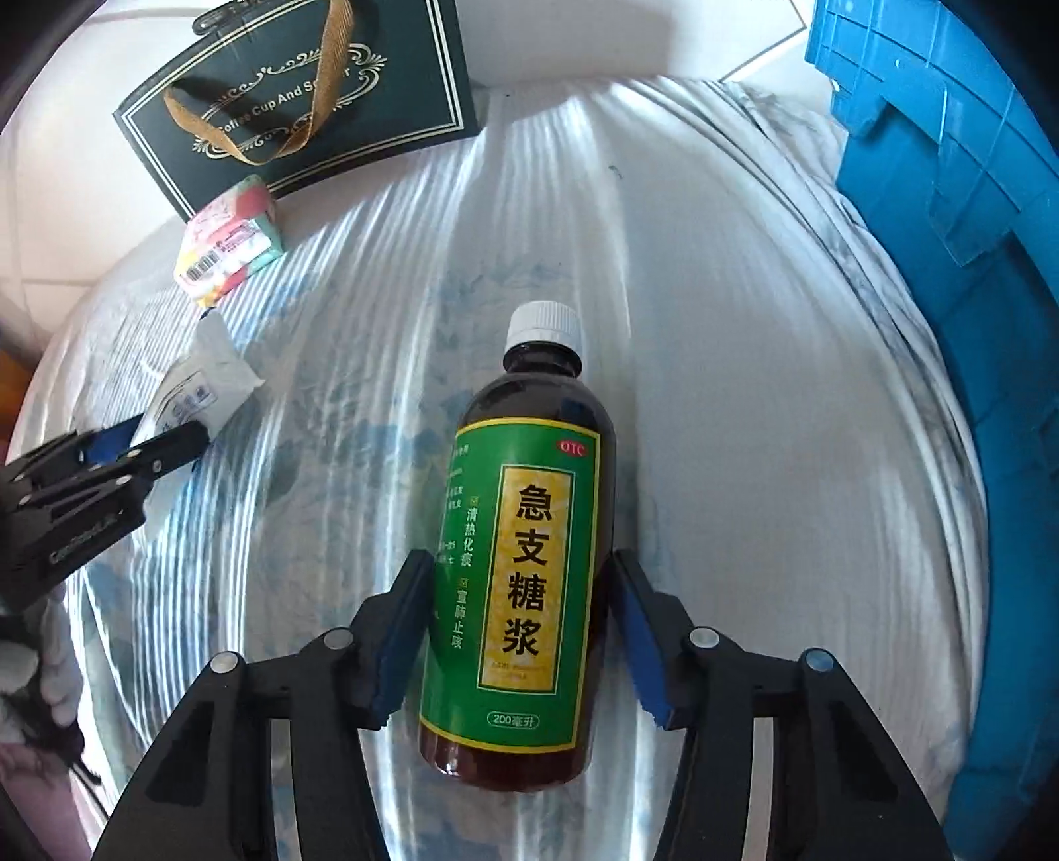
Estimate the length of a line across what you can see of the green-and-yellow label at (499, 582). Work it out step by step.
True size ≈ 4.0 cm
Edge pixels: (436, 576), (590, 592)
Apparent size = √((590 - 436)² + (592 - 576)²) = 155 px
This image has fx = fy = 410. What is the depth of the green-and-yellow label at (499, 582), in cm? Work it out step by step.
Distance = focal length × true size / apparent size = 410 × 4.0 / 155 = 10.6 cm
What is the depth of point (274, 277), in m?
0.212
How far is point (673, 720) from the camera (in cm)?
6.2
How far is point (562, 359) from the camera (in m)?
0.130
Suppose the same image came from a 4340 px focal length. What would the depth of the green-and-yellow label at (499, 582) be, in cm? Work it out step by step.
Distance = focal length × true size / apparent size = 4340 × 4.0 / 155 = 112.0 cm
